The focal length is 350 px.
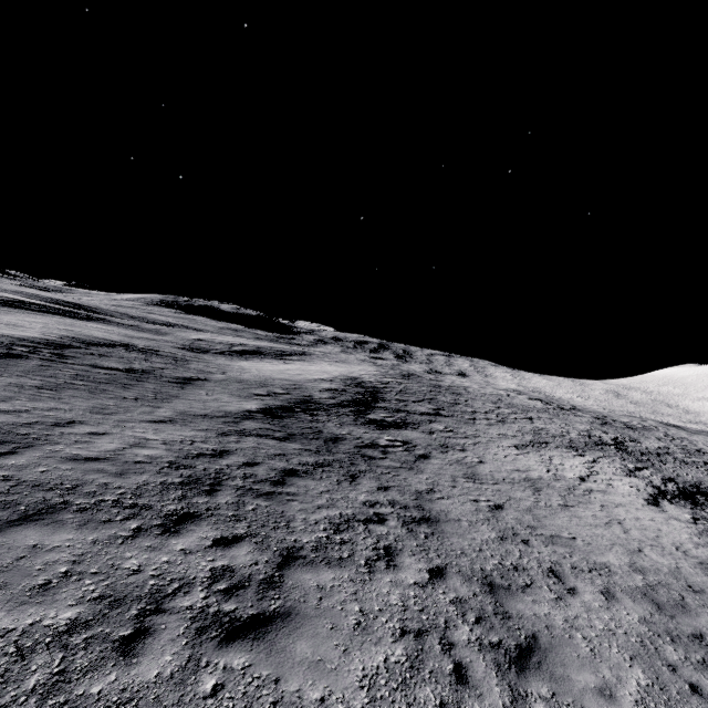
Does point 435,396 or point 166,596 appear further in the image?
point 435,396

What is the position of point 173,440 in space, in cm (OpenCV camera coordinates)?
(-538, 259, 1054)

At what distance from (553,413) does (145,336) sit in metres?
42.8

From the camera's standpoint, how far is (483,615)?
20.0 ft

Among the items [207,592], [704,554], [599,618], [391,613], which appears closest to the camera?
[207,592]

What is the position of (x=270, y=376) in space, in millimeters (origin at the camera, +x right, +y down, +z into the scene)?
(-6153, 1671, 26078)

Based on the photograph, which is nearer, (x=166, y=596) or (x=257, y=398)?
(x=166, y=596)

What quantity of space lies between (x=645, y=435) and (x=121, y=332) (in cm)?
5044

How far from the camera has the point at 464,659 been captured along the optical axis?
5000 millimetres

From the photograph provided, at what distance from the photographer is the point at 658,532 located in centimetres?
1254

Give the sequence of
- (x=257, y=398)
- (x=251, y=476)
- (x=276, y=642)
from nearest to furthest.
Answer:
(x=276, y=642) → (x=251, y=476) → (x=257, y=398)

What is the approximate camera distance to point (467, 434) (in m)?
22.0

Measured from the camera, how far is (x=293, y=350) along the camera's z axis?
51.9 meters

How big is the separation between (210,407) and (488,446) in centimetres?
1508

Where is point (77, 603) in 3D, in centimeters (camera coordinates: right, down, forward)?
(-333, 301, 427)

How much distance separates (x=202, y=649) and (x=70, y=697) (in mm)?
1230

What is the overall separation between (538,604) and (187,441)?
9730 millimetres

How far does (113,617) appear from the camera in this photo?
4.20m

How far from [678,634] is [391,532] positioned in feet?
19.0

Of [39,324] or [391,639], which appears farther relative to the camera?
[39,324]

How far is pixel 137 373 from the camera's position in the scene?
59.4ft

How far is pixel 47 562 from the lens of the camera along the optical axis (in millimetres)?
4762

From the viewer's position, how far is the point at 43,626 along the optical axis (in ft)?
12.7
